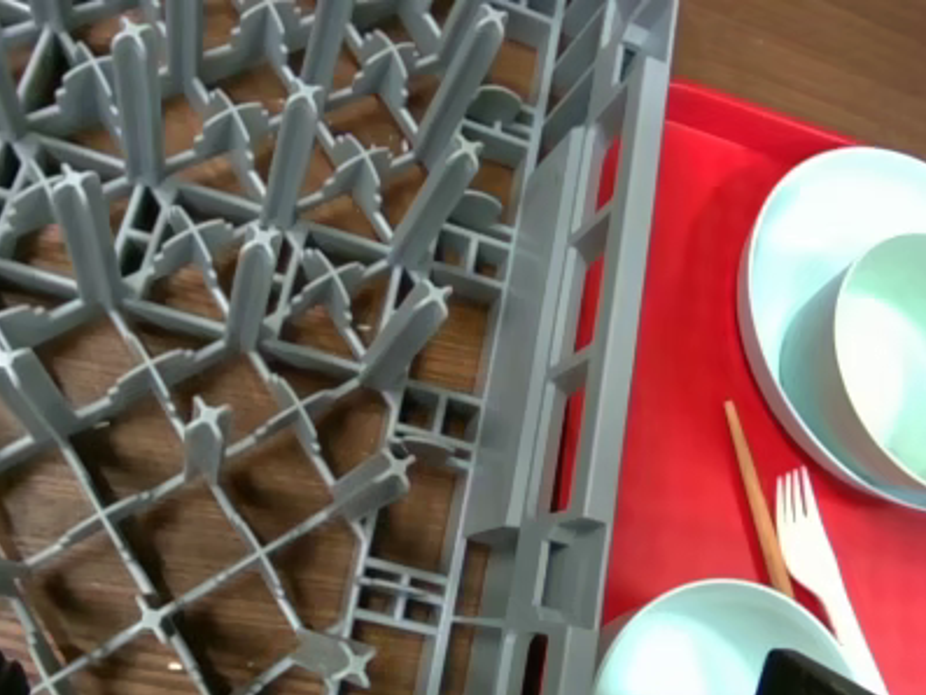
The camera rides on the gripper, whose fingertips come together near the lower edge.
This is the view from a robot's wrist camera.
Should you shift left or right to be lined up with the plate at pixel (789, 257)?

right

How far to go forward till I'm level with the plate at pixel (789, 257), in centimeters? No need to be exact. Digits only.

29

